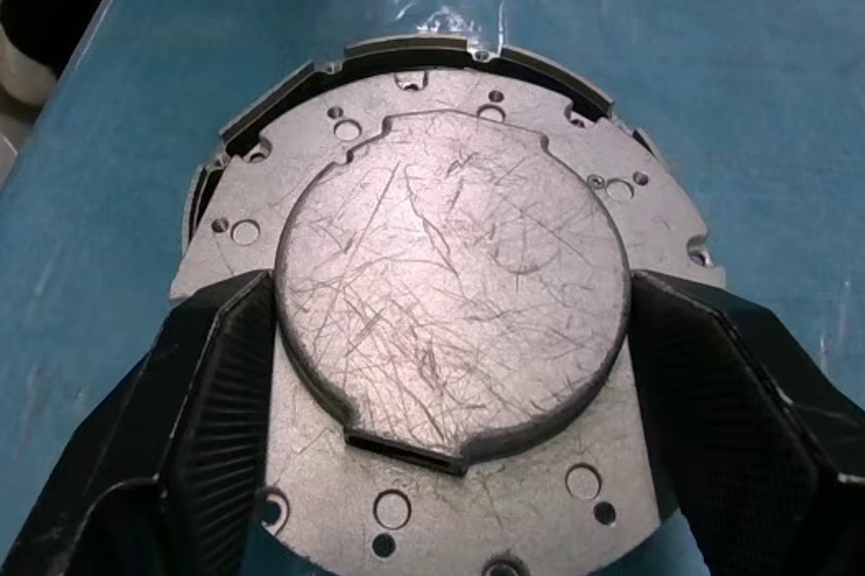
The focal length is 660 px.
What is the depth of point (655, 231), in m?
0.11
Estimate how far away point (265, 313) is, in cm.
9.5
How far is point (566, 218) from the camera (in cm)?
10.2
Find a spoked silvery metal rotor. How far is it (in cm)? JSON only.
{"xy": [453, 208], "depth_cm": 10.3}
